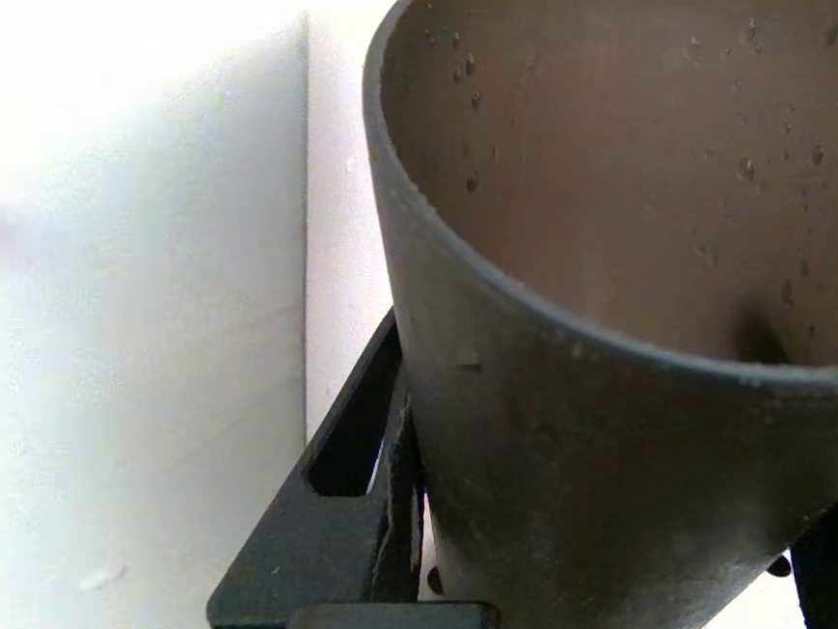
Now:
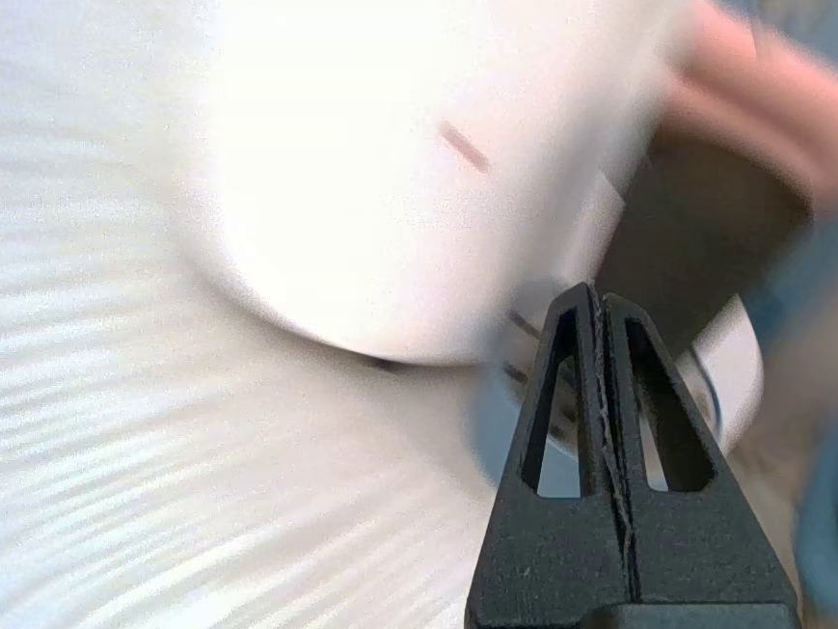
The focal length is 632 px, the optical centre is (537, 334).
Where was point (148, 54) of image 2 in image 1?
out of view
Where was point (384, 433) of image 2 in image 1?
out of view
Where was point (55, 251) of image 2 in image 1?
out of view
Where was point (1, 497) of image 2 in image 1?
out of view
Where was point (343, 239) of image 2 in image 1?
out of view
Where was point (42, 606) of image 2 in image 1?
out of view
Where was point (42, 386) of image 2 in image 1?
out of view
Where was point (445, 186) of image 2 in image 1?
[38, 363]
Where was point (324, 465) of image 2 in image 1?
out of view
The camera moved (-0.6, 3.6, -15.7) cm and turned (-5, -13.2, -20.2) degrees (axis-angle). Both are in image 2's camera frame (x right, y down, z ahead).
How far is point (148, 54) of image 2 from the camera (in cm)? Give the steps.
Same point in image 1: out of view, so can't triangulate
Estimated depth ≈ 48.7 cm
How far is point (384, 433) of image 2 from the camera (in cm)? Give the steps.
Same point in image 1: out of view, so can't triangulate
Estimated depth ≈ 30.3 cm
